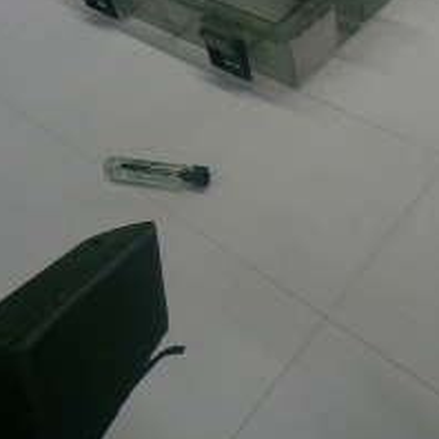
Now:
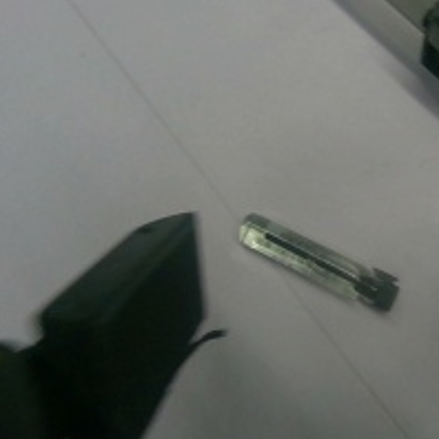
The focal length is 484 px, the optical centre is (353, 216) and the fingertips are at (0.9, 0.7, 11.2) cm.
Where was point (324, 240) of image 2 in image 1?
[159, 160]
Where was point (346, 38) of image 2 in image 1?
[168, 66]
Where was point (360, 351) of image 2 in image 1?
[189, 213]
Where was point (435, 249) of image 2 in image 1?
[231, 152]
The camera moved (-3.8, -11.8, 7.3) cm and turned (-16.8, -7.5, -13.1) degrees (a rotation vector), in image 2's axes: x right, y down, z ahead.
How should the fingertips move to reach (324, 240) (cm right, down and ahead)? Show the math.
In image 1: (159, 160)
Lens distortion: small
Without the rotation = (159, 160) rotated by (16.8, 7.5, 13.1) degrees = (250, -26)
Disparity in y = -26 - 240 = -266 px
Pixels from centre = -26 - 216 = -242 px
Depth = (focal length * move down - pixels from centre * move ahead) / disparity = (484 * (-11.8) - (-242) * 7.3) / (-266) = (-5711.2 - (-1766.6)) / (-266) = -3944.6 / (-266) = 14.8 cm
Right of the camera = (x - centre x) * depth / focal length = (324 - 353) * 14.8 / 484 = -0.9 cm
Down from the camera = (y - centre y) * depth / focal length = (240 - 216) * 14.8 / 484 = 0.7 cm
From the fingertips = (right, down, depth) - fingertips = (-0.9, 0.7, 14.8) - (0.9, 0.7, 11.2) = (-1.8, 0.0, 3.6) cm
Between the fingers? no
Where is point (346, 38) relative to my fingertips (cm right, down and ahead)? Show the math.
In image 1: (168, 66)
Lens distortion: small
Without the rotation = (168, 66) rotated by (16.8, 7.5, 13.1) degrees = (274, -138)
Disparity in y = -138 - 38 = -176 px
Pixels from centre = -138 - 216 = -354 px
Depth = (focal length * move down - pixels from centre * move ahead) / disparity = (484 * (-11.8) - (-354) * 7.3) / (-176) = (-5711.2 - (-2584.2)) / (-176) = -3127 / (-176) = 17.8 cm
Right of the camera = (x - centre x) * depth / focal length = (346 - 353) * 17.8 / 484 = -0.3 cm
Down from the camera = (y - centre y) * depth / focal length = (38 - 216) * 17.8 / 484 = -6.5 cm
From the fingertips = (right, down, depth) - fingertips = (-0.3, -6.5, 17.8) - (0.9, 0.7, 11.2) = (-1.2, -7.2, 6.6) cm
Between the fingers? no
